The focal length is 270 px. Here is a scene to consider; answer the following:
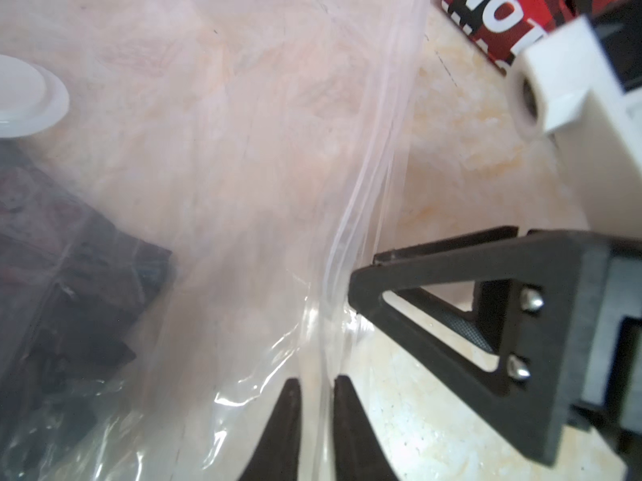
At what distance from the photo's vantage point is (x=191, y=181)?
178 millimetres

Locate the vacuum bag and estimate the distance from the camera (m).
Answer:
(243, 174), 0.187 m

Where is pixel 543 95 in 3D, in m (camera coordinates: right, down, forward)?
(0.075, -0.046, 0.093)

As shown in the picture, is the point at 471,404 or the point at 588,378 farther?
the point at 471,404

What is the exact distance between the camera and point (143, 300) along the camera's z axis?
0.500ft

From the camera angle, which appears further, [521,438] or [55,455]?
[55,455]

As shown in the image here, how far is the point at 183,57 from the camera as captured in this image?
0.20 m

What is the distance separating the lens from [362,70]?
9.35 inches

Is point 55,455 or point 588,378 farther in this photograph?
point 55,455

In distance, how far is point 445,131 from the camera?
24.3cm

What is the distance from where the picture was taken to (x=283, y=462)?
0.06 metres

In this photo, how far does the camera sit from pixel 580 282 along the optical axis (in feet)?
0.23

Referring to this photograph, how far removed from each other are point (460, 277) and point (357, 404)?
51 mm

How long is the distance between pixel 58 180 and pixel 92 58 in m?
0.09

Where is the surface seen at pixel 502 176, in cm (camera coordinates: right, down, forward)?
(16.2, -5.4, 24.5)

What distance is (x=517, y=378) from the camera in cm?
8.7

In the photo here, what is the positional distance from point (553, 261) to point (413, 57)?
0.25 m

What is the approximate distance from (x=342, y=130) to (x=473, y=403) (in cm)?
18.6
